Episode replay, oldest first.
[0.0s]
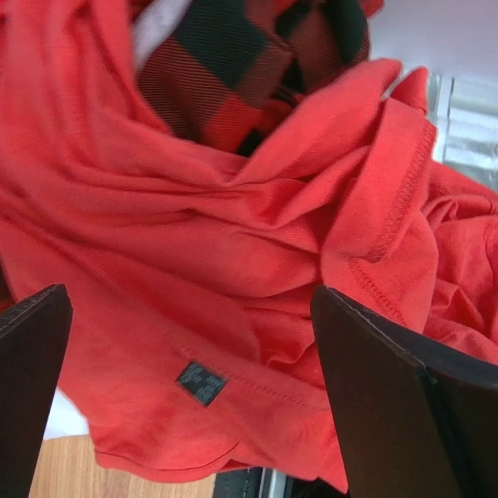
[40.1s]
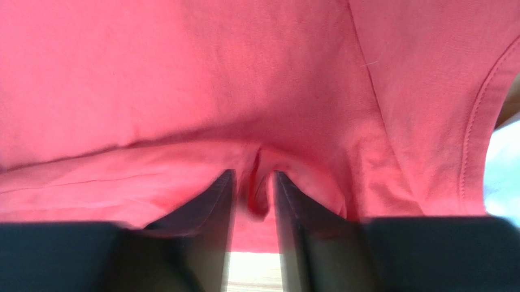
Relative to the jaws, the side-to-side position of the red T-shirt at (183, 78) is 52mm to the left.
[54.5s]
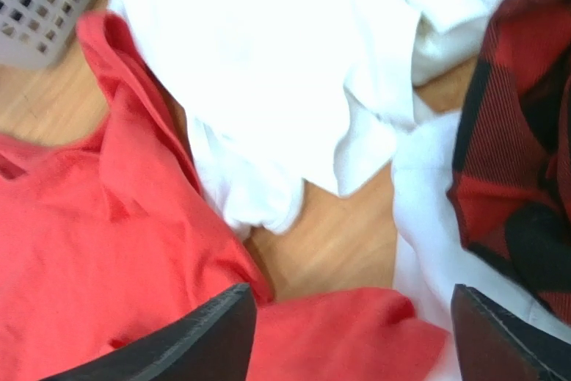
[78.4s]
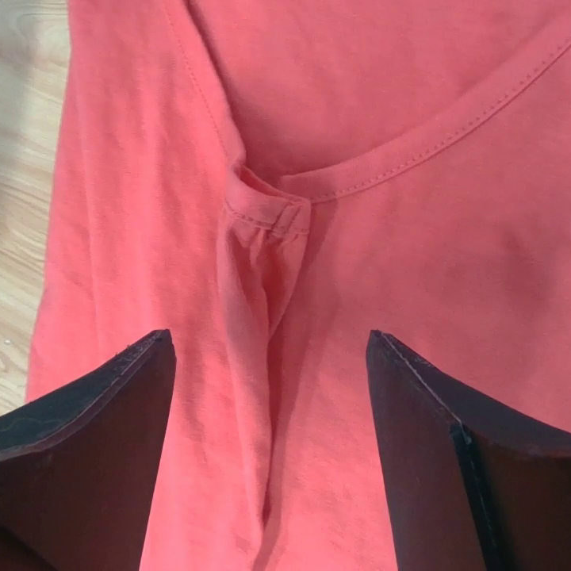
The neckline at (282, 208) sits 184mm from the camera.
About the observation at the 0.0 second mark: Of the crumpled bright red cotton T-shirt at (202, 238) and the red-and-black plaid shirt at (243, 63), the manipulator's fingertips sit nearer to the crumpled bright red cotton T-shirt.
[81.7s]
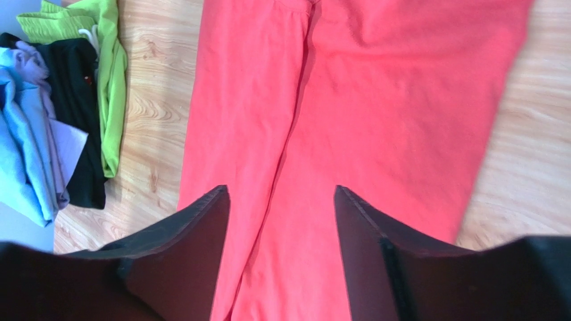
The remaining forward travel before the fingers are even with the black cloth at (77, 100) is 222mm.
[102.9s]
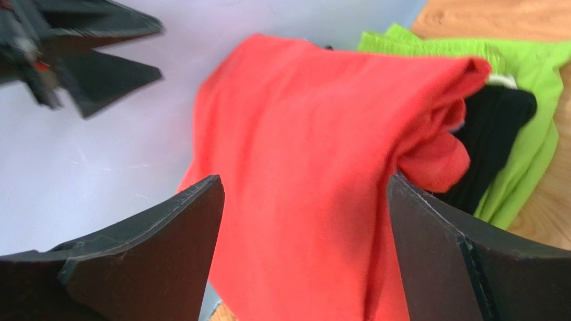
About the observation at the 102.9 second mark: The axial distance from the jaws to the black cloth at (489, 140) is 64mm.
